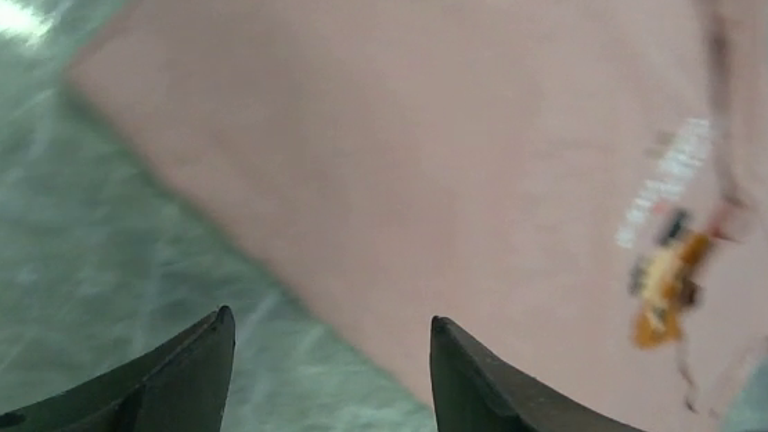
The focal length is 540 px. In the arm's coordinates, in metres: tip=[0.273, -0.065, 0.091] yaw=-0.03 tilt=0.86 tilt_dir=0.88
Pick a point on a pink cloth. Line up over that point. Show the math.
Pink cloth: at (435, 119)
Going straight down, the gripper lands at: (219, 264)
Gap right in the image: about 0.105 m
Gap up in the image: about 0.056 m
Image right, in the arm's axes = (cos(yaw), sin(yaw)) = (cos(-0.03), sin(-0.03)) = (1.000, -0.030)
Image up, in the arm's axes = (-sin(yaw), cos(yaw)) = (0.030, 1.000)
Move = gap right * image right + gap up * image up = 0.105 * (1.000, -0.030) + 0.056 * (0.030, 1.000) = (0.107, 0.053) m
Target = tip + move = (0.273, -0.065) + (0.107, 0.053) = (0.380, -0.012) m
Distance to move = sqrt(0.107^2 + 0.053^2) = 0.119 m
Lined up already (within 0.02 m)? 0.119 >= 0.02, so no
